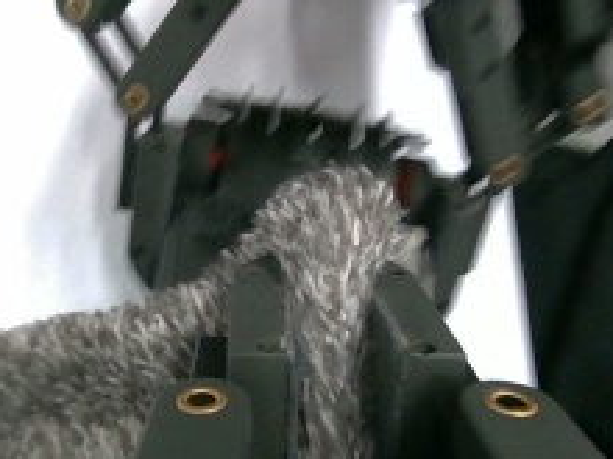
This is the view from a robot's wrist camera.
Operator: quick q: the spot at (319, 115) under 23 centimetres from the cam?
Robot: yep
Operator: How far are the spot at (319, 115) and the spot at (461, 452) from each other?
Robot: around 9.6 centimetres
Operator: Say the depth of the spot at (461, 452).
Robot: around 7.1 centimetres
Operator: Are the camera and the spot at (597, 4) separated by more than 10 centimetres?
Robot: yep
